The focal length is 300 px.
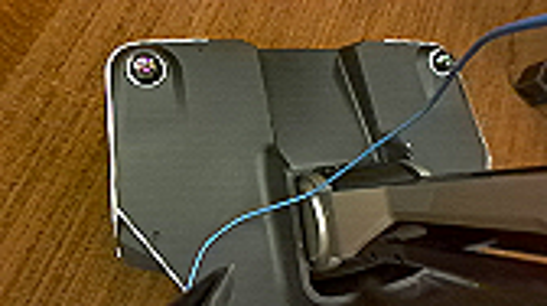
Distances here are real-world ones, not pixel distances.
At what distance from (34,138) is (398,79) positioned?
0.751m

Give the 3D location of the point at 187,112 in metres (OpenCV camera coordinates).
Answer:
(-0.122, -0.058, 0.419)

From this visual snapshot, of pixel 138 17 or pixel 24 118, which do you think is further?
pixel 138 17

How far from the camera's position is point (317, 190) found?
351mm

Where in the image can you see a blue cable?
[343,170]

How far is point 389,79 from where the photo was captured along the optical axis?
547mm

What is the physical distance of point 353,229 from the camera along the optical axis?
1.071 feet

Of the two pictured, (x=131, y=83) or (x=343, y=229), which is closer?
(x=343, y=229)

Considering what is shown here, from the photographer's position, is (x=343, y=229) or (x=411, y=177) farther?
(x=411, y=177)

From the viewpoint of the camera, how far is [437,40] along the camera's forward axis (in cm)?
99.1

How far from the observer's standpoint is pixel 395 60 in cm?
56.3

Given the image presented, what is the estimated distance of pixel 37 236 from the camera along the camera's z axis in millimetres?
599

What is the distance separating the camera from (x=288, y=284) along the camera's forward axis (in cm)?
37.3

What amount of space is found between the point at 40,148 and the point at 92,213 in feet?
0.573

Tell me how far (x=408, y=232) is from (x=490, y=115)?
3.088ft

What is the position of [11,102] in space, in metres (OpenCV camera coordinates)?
(-0.553, -0.107, 0.622)

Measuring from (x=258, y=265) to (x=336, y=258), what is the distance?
100 mm

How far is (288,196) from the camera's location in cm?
38.3
